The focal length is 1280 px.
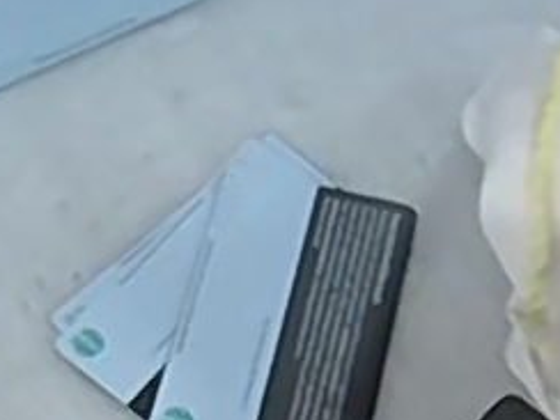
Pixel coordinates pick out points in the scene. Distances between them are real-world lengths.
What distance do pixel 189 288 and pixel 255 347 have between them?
2.4 cm

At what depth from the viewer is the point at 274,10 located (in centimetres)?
39.3

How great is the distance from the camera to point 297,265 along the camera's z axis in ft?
1.14

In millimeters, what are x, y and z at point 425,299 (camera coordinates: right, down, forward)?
(38, 24, 347)

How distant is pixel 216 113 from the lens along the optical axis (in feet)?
1.22

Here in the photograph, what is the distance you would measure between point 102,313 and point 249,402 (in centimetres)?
4.6

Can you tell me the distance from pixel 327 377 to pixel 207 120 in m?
0.09

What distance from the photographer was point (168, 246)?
34.7cm

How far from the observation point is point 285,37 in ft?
1.28

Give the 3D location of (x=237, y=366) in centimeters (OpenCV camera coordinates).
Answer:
(-1.1, 4.0, 33.0)

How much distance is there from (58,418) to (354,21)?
0.15 m

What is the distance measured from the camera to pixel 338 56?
388 mm

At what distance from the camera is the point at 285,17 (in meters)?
0.39

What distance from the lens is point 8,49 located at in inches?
14.52

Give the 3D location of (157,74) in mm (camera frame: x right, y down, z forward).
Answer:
(-36, -40, 379)

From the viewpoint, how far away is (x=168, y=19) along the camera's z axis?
1.274 ft
